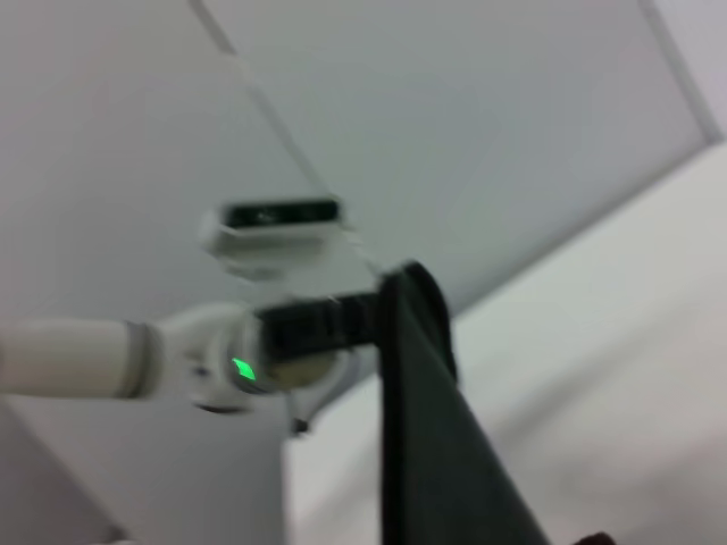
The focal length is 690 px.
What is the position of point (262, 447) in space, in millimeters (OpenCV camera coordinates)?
(-126, 203, 806)

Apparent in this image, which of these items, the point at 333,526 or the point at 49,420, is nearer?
the point at 333,526

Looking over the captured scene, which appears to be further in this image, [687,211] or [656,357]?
[687,211]

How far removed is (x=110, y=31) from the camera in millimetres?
680

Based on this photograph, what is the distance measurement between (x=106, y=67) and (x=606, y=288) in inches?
20.72

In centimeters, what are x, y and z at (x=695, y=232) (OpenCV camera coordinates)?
(29.5, -3.8, 63.0)

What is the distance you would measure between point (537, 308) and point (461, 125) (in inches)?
8.55

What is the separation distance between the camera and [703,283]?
1.806ft

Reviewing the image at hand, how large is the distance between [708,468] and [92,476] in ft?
2.112

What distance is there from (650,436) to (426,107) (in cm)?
42.6

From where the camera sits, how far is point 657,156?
79.1cm

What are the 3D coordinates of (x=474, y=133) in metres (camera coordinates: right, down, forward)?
(0.112, -0.154, 0.751)

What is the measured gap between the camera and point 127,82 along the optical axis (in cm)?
69.1

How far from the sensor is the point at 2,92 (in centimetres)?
67.5

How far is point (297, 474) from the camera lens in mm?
684

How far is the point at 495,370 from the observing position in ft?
2.043

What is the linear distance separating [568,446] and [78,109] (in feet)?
1.815

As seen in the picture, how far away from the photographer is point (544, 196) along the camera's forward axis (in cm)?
78.0

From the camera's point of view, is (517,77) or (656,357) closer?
(656,357)

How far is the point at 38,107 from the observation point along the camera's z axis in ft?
2.240

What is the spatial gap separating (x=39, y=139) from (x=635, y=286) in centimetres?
58.4
